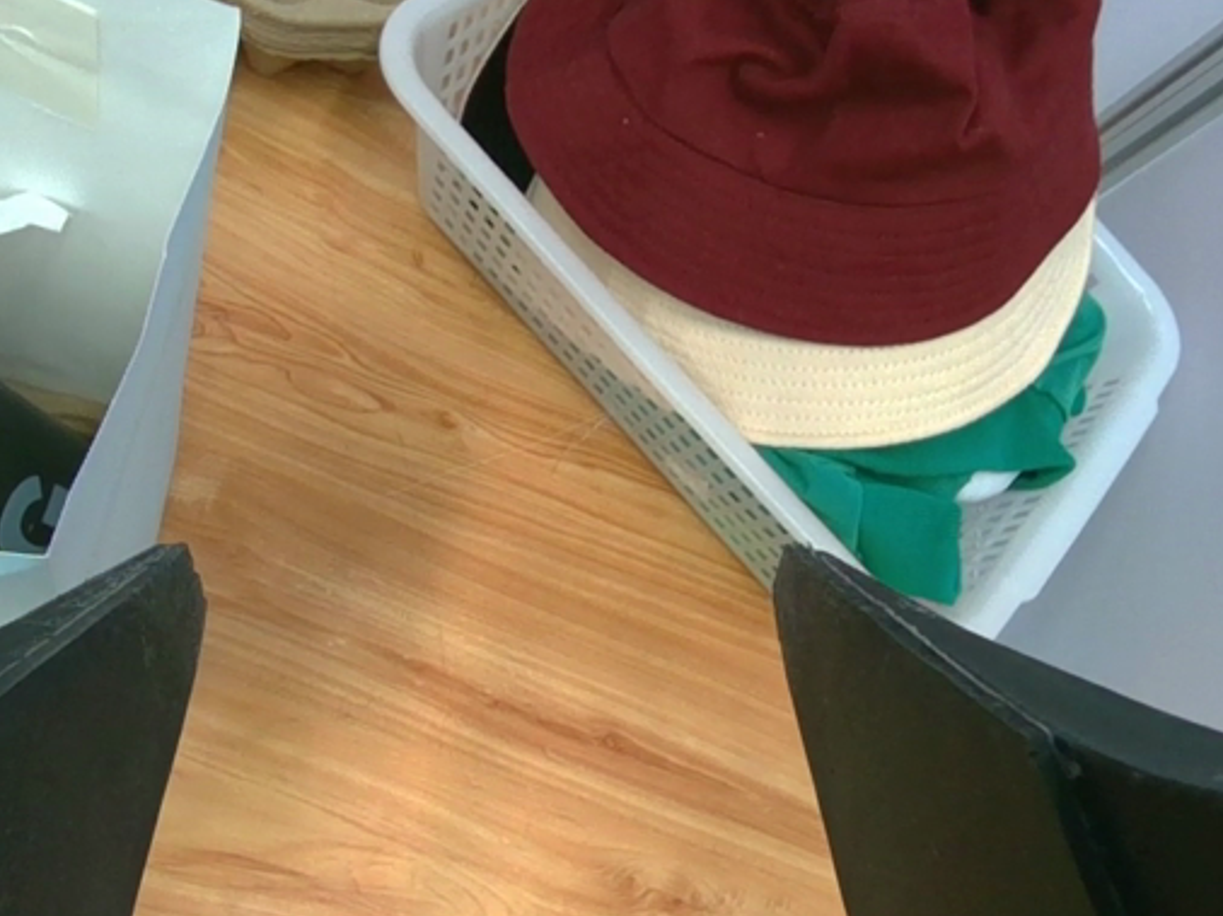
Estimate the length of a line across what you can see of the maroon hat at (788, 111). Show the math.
Real span: about 22.0 cm
Endpoints: (511, 111), (1091, 111)
Span in pixels = 1091 - 511 = 580 px
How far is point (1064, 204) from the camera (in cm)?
39.2
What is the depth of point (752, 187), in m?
0.382
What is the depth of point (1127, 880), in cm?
6.8
